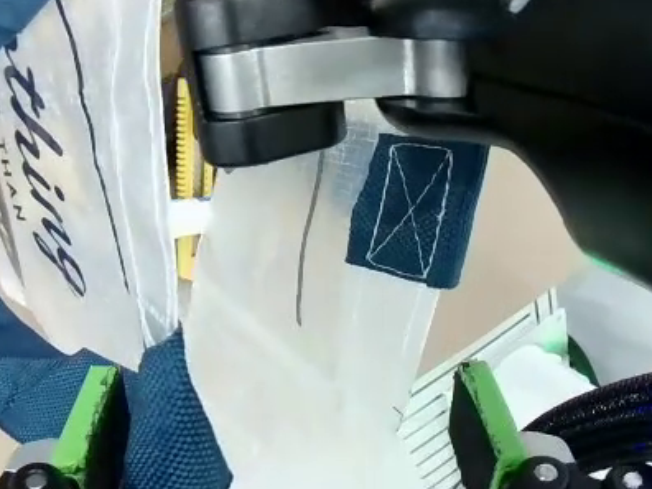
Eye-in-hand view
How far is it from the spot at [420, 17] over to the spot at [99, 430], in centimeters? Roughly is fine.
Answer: about 10 cm
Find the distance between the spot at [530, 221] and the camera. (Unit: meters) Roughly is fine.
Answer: about 0.61 m
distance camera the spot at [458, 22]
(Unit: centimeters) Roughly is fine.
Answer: about 8 cm
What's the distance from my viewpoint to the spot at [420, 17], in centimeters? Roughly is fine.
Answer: about 8 cm
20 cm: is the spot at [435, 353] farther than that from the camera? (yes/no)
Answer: yes
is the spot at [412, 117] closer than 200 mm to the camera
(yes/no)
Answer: yes
